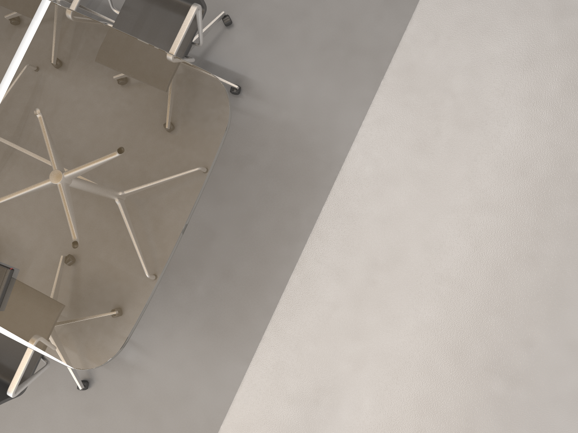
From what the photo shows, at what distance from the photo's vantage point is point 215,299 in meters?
2.67

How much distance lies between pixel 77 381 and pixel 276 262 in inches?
48.4

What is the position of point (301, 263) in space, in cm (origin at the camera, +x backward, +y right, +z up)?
(-263, 6, -24)

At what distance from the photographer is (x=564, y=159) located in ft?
8.17

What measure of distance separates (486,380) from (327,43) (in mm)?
1926

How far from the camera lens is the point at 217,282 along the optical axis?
268cm

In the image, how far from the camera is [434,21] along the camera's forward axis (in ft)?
8.75

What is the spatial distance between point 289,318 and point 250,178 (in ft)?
2.54

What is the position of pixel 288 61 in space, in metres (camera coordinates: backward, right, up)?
(-2.76, 0.00, 0.85)

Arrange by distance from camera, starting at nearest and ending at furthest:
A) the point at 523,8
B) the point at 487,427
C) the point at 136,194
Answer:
the point at 136,194 → the point at 487,427 → the point at 523,8

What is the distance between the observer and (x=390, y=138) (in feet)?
8.64

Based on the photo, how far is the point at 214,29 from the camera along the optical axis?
285cm

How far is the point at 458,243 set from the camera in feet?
8.28

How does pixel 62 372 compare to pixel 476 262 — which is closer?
pixel 476 262

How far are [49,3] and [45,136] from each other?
0.60 metres

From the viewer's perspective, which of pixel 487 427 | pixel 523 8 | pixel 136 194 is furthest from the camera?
pixel 523 8

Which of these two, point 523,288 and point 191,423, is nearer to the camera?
point 523,288

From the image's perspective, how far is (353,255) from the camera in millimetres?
2596

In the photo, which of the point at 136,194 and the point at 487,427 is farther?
the point at 487,427

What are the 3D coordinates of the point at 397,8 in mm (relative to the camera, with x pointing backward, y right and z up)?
(-2700, 586, 1122)

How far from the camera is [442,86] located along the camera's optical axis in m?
2.62

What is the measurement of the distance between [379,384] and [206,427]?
920mm

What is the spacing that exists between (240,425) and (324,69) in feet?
6.36
